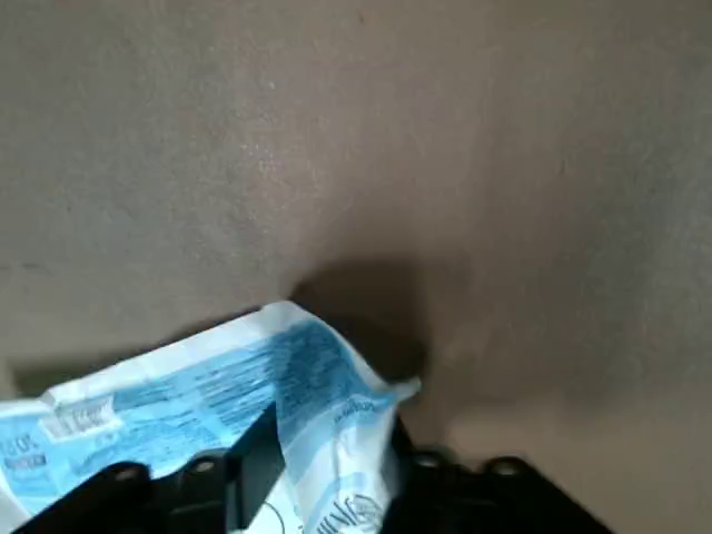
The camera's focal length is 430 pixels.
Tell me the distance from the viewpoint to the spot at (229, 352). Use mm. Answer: 141
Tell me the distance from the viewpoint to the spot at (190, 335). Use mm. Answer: 154
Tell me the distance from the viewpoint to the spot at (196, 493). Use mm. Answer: 94
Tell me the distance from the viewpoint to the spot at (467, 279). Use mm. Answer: 124
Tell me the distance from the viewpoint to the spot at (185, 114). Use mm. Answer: 119
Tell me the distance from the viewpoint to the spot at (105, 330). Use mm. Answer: 163
